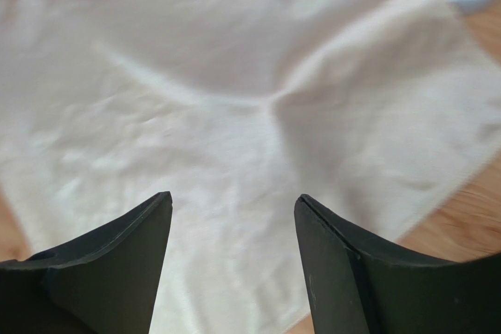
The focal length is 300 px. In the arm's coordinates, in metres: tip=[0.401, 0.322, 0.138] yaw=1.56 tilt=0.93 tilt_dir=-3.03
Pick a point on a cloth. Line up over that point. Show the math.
Cloth: pixel (241, 103)
Spot straight below the gripper: (256, 189)
Gap right in the picture ≈ -0.012 m
Gap up in the picture ≈ 0.077 m
Picture right, in the arm's axes = (cos(yaw), sin(yaw)) = (cos(1.56), sin(1.56)) = (0.011, 1.000)
Picture up, in the arm's axes = (-sin(yaw), cos(yaw)) = (-1.000, 0.011)
Move = gap right * picture right + gap up * picture up = -0.012 * (0.011, 1.000) + 0.077 * (-1.000, 0.011) = (-0.077, -0.011) m
Goal = tip + move = (0.401, 0.322) + (-0.077, -0.011) = (0.324, 0.311) m
Length of the move = sqrt((-0.077)^2 + (-0.011)^2) = 0.078 m
Already lined up (within 0.02 m)? 0.078 >= 0.02, so no
